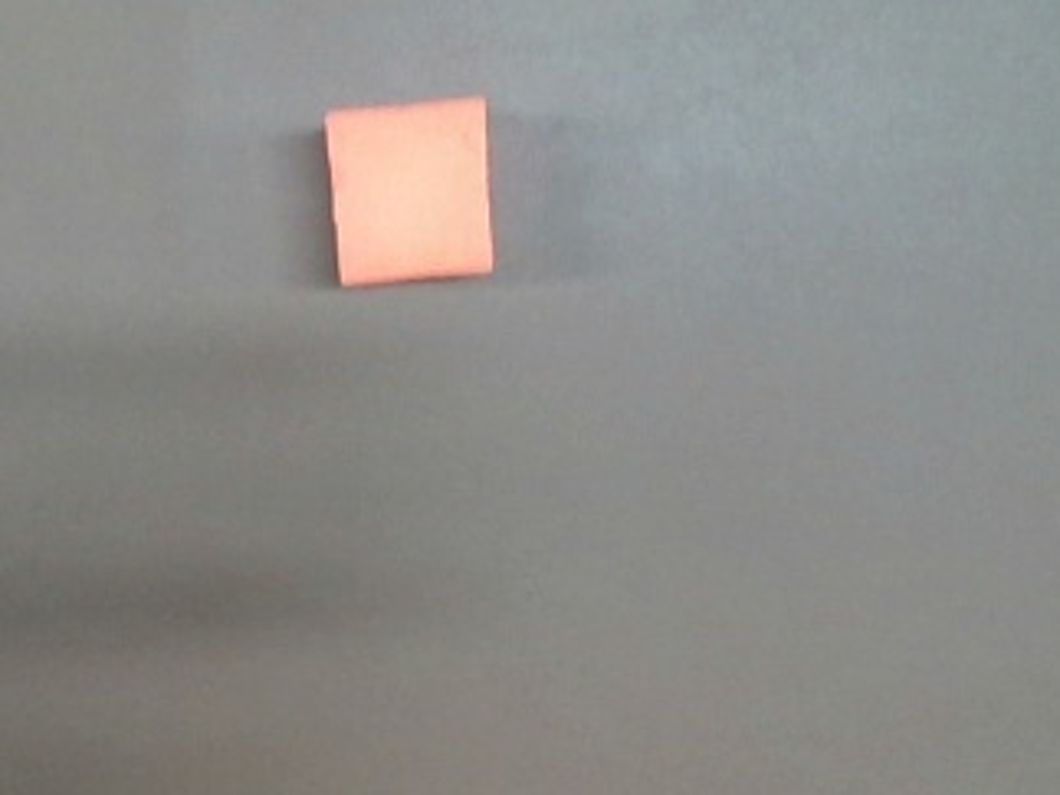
Compute the depth of the orange block seen at (405, 165) in camera coordinates. Report lengths in mm. Reply in plain English. -> Roughly 471 mm.
Give me the width of the orange block seen at (405, 165), please. Report lengths in mm. Reply in plain English. -> Just about 58 mm.
